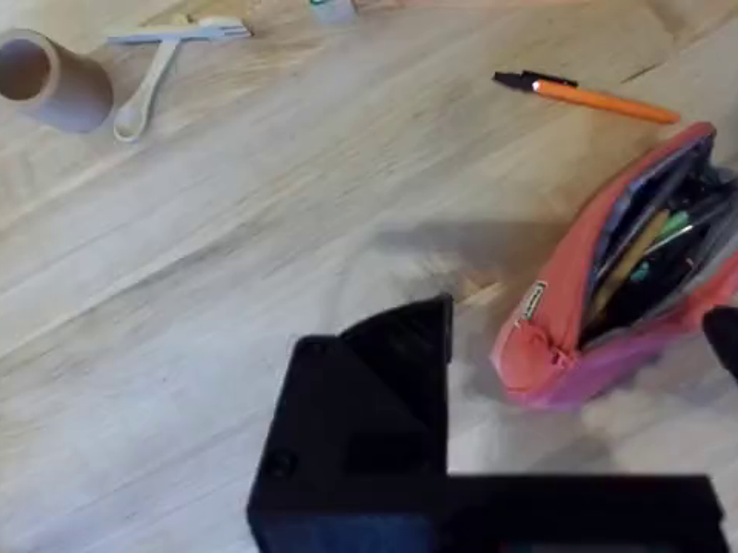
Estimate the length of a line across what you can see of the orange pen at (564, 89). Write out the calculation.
True size ~ 14.7 cm
Opposite edges: (495, 73), (680, 117)
Apparent size = sqrt((680 - 495)**2 + (117 - 73)**2) = 190 px
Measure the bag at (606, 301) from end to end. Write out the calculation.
True size ~ 22.1 cm
Opposite edges: (511, 397), (735, 174)
Apparent size = sqrt((735 - 511)**2 + (397 - 174)**2) = 316 px
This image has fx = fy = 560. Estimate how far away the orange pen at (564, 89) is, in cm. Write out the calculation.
Depth = focal length * true size / apparent size = 560 * 14.7 / 190 = 43.3 cm
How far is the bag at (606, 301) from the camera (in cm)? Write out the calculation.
Depth = focal length * true size / apparent size = 560 * 22.1 / 316 = 39.2 cm
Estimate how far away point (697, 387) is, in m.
0.428
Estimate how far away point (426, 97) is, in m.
0.445
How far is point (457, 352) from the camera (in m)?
0.436
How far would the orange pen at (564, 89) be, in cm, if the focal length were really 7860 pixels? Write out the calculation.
Depth = focal length * true size / apparent size = 7860 * 14.7 / 190 = 608.1 cm
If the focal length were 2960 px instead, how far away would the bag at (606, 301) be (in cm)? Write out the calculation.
Depth = focal length * true size / apparent size = 2960 * 22.1 / 316 = 207.0 cm
